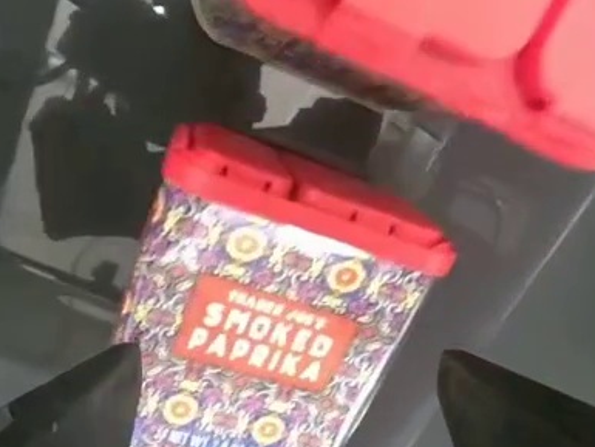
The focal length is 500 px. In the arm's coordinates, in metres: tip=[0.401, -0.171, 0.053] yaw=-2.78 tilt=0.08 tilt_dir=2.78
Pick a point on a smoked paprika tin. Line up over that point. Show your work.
Smoked paprika tin: at (292, 262)
Spot straight below the gripper: (297, 361)
Error right in the picture ≈ -0.002 m
Error up in the picture ≈ 0.023 m
Picture right, in the arm's axes = (cos(yaw), sin(yaw)) = (cos(-2.78), sin(-2.78)) = (-0.935, -0.354)
Picture up, in the arm's axes = (-sin(yaw), cos(yaw)) = (0.354, -0.935)
Move = error right * picture right + error up * picture up = -0.002 * (-0.935, -0.354) + 0.023 * (0.354, -0.935) = (0.010, -0.021) m
Target = tip + move = (0.401, -0.171) + (0.010, -0.021) = (0.411, -0.192) m
Distance to move = sqrt(0.010^2 + (-0.021)^2) = 0.023 m
Lined up before the move (within 0.02 m)? 0.023 >= 0.02, so no
